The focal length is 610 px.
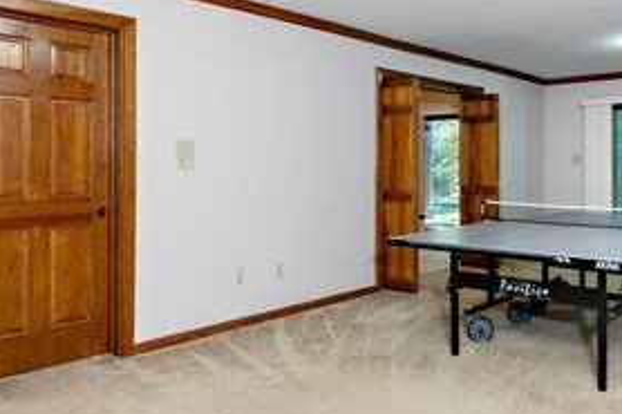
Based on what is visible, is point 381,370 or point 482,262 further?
point 482,262

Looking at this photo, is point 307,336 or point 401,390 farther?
point 307,336

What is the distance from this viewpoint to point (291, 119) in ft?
16.3

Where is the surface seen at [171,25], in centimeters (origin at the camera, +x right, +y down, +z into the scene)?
(-90, -121, 419)

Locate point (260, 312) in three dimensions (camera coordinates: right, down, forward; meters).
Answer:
(-0.35, 0.79, 4.78)

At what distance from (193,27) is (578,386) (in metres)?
3.33

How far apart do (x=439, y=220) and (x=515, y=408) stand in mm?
8027

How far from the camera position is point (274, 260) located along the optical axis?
488 cm

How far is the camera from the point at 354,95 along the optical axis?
18.0 ft

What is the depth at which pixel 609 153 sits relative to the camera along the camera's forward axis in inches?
296

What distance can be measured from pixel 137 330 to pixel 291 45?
7.98ft

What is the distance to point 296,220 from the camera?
5.04m

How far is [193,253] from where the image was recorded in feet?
14.3

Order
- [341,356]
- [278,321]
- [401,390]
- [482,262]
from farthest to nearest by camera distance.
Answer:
1. [482,262]
2. [278,321]
3. [341,356]
4. [401,390]

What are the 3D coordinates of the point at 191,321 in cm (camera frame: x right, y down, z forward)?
(-78, 77, 436)

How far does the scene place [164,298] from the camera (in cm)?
421

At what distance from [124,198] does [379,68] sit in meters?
2.77

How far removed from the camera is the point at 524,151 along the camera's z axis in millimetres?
7791

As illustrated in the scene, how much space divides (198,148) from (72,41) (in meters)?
1.00

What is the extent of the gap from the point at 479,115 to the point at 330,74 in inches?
98.5

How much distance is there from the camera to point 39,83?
3753 millimetres

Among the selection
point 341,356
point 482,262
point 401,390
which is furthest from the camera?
point 482,262

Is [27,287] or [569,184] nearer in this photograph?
[27,287]
